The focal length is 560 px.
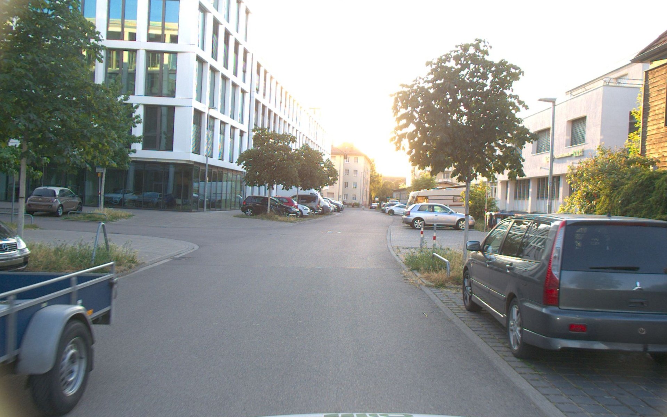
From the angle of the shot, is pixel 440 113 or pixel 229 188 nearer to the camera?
pixel 440 113

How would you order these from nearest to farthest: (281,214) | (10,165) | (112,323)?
1. (112,323)
2. (10,165)
3. (281,214)

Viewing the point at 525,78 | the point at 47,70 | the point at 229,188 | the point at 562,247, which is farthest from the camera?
the point at 229,188

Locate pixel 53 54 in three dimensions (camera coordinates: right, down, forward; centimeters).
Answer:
(-574, -290, 1129)

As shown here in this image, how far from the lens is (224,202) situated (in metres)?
56.0

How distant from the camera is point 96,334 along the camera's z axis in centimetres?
441

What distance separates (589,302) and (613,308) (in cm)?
47

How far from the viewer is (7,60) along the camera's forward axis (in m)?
11.9

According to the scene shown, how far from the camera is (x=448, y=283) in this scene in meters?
10.8

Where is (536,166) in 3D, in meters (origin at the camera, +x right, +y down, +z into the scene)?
(15.28, -2.80, 43.38)

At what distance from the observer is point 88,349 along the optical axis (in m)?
4.23

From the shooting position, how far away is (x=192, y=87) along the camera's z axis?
37.2 m

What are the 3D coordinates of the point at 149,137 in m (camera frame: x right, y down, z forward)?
(-12.67, -4.30, 37.57)

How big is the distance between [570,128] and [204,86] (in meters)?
25.6

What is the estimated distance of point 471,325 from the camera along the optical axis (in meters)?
7.34

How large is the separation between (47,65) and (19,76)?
0.96 metres

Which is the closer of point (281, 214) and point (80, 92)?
point (80, 92)

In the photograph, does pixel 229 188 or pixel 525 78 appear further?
pixel 229 188

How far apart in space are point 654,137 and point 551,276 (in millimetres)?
14154

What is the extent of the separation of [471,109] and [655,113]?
27.4 ft

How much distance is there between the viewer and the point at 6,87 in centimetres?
1051

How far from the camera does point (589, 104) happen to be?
35.0 m

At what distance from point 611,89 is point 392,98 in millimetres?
26563
